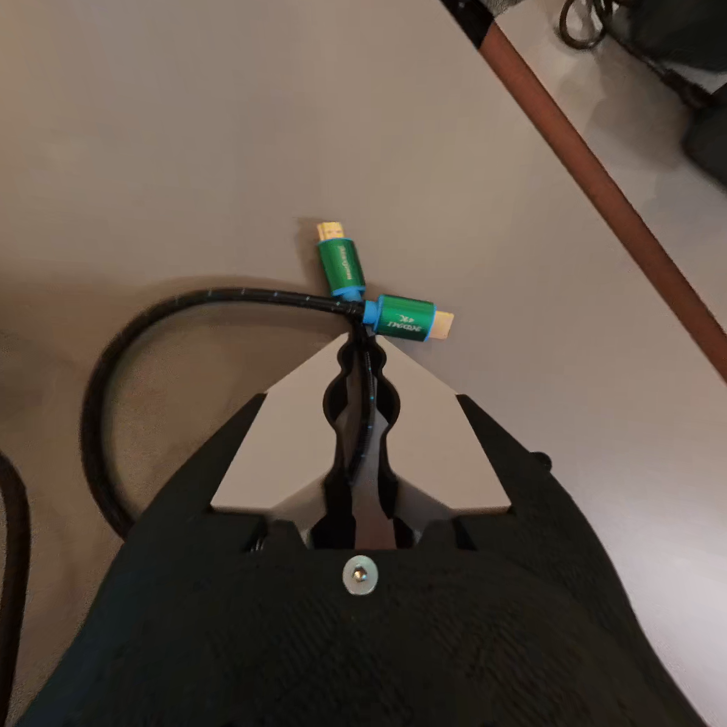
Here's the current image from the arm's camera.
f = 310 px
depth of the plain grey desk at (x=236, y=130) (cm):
15.6
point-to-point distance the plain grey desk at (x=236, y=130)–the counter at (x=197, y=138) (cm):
2.0
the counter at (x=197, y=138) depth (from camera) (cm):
15.4
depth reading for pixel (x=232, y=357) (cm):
14.9
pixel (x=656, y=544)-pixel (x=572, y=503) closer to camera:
pixel (x=572, y=503)
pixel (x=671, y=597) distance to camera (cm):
16.6
